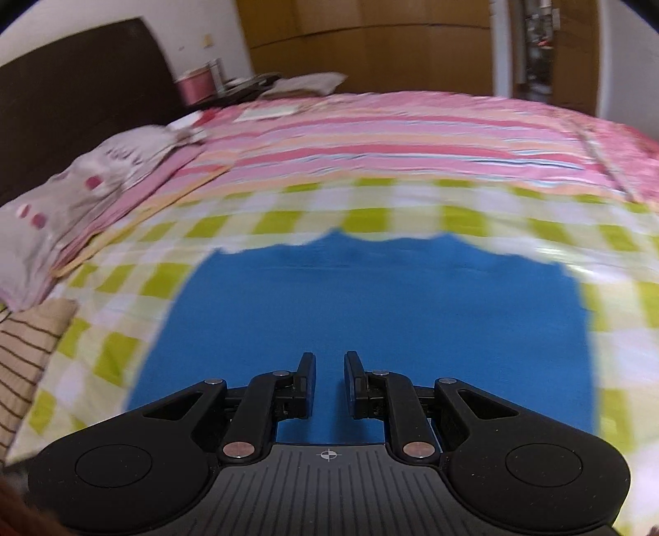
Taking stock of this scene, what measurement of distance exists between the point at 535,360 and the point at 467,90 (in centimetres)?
207.5

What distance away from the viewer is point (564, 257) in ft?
0.83

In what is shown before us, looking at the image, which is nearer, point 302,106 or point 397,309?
point 397,309

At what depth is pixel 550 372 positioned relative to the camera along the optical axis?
0.519 ft

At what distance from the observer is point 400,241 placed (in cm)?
29.0

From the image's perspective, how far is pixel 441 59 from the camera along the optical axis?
4.815 feet

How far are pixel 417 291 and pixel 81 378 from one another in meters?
0.35

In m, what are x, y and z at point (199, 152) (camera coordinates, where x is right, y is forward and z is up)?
(-0.354, 0.722, 0.358)

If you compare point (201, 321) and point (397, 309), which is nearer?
point (397, 309)

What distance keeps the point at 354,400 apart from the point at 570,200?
1.436 ft

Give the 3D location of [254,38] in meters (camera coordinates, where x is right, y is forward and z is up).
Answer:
(-0.533, 1.599, 1.732)

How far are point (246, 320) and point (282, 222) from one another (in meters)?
0.17

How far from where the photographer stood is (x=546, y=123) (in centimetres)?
57.1

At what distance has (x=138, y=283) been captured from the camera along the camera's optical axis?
1.110 ft

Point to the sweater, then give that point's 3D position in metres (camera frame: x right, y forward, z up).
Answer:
[371,305], at (0.031, 0.229, -0.015)

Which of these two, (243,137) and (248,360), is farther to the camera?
(243,137)

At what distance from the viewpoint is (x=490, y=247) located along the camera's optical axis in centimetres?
27.8

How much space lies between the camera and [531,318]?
18.7 cm
